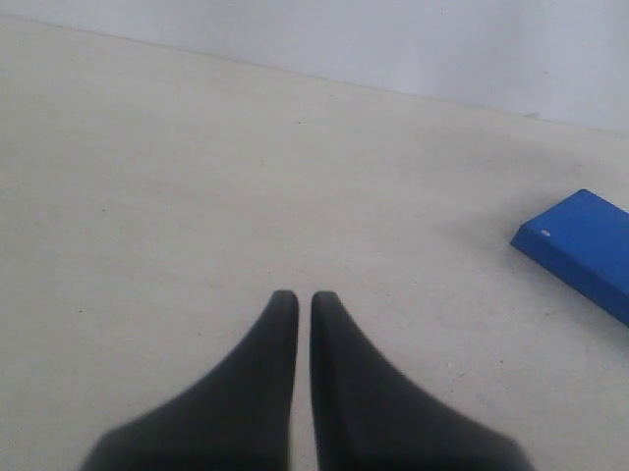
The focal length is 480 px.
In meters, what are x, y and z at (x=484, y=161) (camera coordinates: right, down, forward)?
(0.189, -0.058, 0.535)

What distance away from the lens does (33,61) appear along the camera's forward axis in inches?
20.83

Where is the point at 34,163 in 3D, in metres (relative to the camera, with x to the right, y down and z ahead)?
(-0.224, -0.041, 0.395)

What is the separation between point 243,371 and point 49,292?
26.9 centimetres

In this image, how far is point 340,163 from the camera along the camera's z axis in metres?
0.479

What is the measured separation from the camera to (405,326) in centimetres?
32.9

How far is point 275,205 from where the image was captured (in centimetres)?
40.7

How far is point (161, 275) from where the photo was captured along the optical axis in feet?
1.068

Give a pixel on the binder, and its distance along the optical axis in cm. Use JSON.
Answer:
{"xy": [586, 244], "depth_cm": 40.6}

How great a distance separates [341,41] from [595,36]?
12.23 inches

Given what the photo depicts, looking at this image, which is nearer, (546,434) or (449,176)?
(546,434)

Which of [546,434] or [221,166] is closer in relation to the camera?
[546,434]

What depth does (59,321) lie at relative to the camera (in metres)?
0.286

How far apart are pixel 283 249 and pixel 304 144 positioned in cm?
16.3

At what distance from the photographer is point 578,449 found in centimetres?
28.0

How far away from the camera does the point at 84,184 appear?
384 millimetres

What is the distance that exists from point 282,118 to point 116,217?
0.755ft

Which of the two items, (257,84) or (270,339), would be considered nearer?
(270,339)
